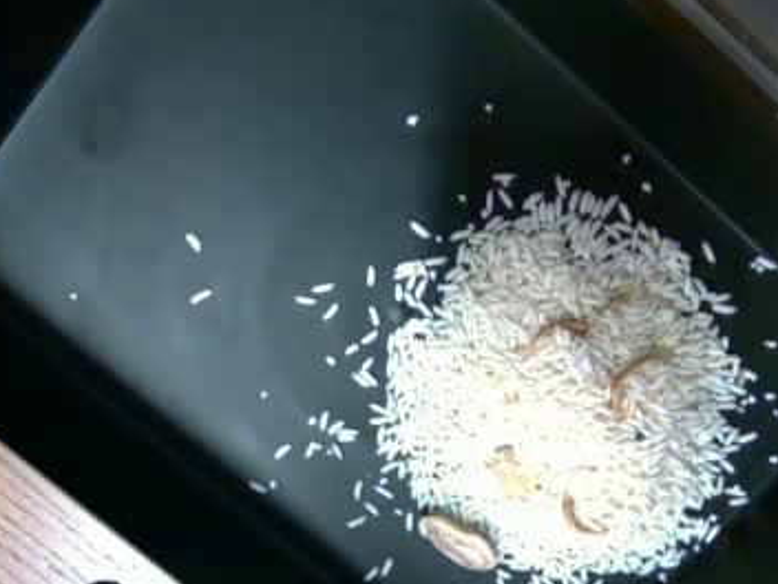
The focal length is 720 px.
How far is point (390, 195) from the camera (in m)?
0.212
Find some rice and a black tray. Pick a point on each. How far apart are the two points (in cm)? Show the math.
Rice: pixel (566, 377), depth: about 21.0 cm
Black tray: pixel (213, 127), depth: about 21.1 cm
Difference in the image plane: about 12.7 cm
Depth difference = 21.1 - 21.0 = 0.1 cm
Straight-line distance = sqrt(difference in the image plane^2 + depth difference^2) = sqrt(12.7^2 + 0.1^2) = 12.7 cm
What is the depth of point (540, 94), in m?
0.204
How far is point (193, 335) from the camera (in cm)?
22.3
